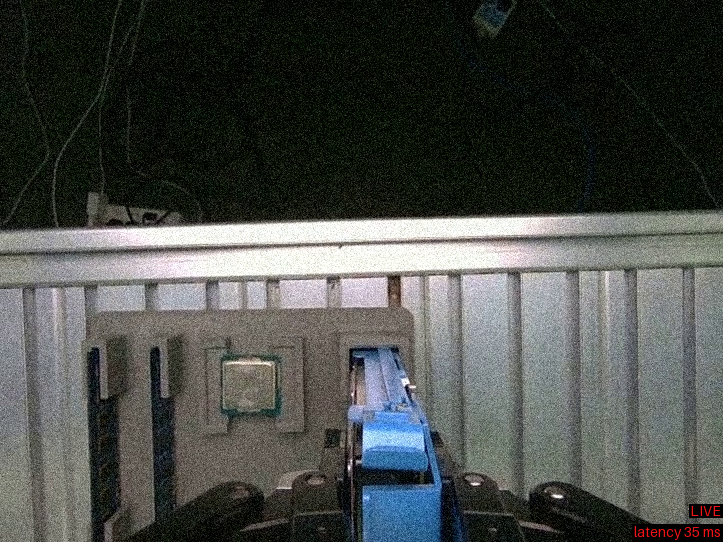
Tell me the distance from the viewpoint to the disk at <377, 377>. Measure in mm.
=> About 198 millimeters
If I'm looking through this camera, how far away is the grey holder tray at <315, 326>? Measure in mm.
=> About 286 millimeters
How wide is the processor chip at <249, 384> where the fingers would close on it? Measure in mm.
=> About 36 millimeters
